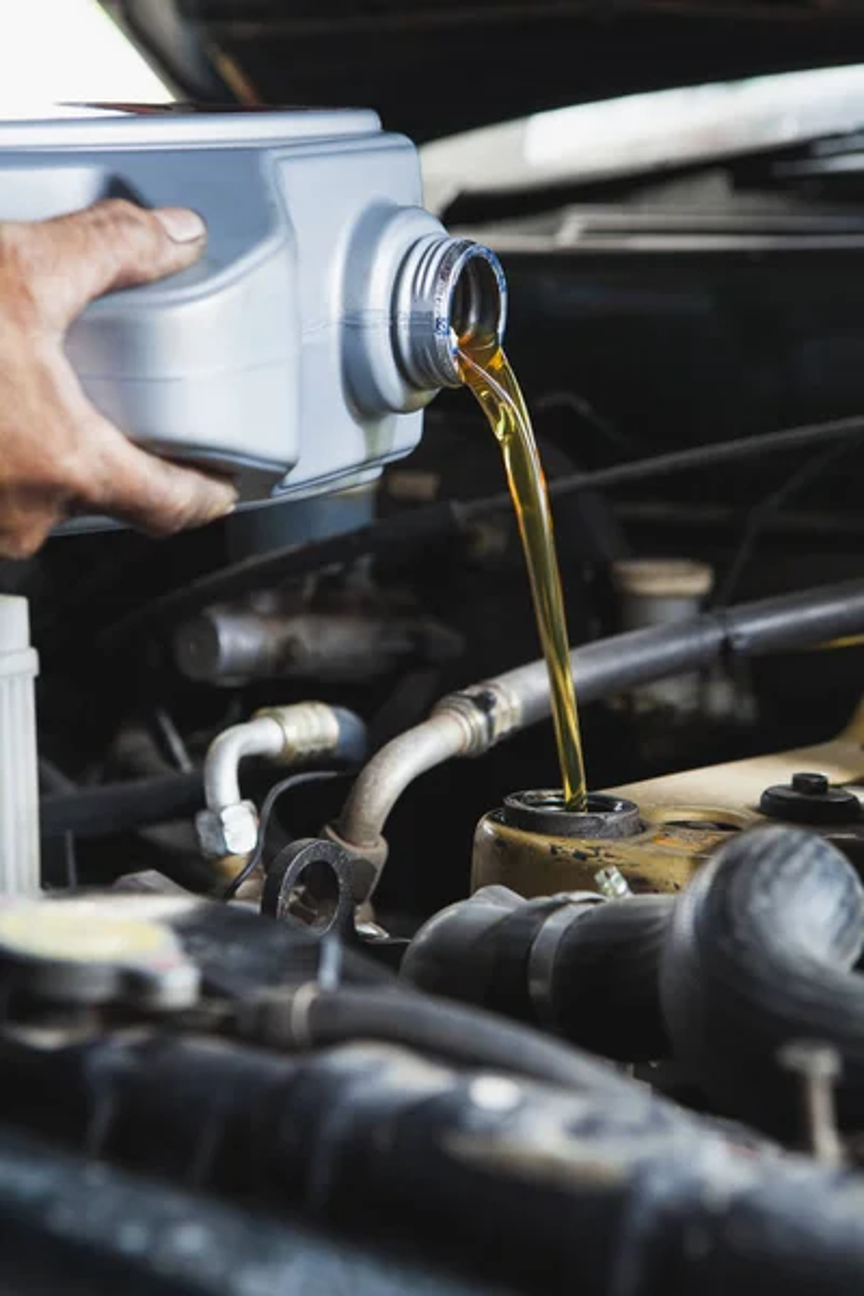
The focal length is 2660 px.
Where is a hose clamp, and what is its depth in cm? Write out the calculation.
Location: (484, 713)
Endpoints: (435, 711), (521, 716)
Size in pixels = √((521 − 435)² + (716 − 711)²) = 86 px
Actual size ≈ 4.8 cm
Depth = focal length × actual size / size in pixels = 2660 × 4.8 / 86 = 148.5 cm
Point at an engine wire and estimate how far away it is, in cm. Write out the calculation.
Location: (266, 819)
Endpoints: (223, 899), (312, 770)
Size in pixels = √((312 − 223)² + (899 − 770)²) = 157 px
Actual size ≈ 8.6 cm
Depth = focal length × actual size / size in pixels = 2660 × 8.6 / 157 = 145.7 cm
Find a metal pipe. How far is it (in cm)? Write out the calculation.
Location: (275, 746)
Endpoints: (197, 828), (338, 707)
Size in pixels = √((338 − 197)² + (828 − 707)²) = 186 px
Actual size ≈ 10.4 cm
Depth = focal length × actual size / size in pixels = 2660 × 10.4 / 186 = 148.7 cm
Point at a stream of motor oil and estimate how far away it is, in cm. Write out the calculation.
Location: (536, 547)
Endpoints: (489, 348), (584, 806)
Size in pixels = √((584 − 489)² + (806 − 348)²) = 468 px
Actual size ≈ 24.4 cm
Depth = focal length × actual size / size in pixels = 2660 × 24.4 / 468 = 138.7 cm
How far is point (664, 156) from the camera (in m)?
1.894
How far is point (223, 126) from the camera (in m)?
1.239
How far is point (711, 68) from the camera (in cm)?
167.7
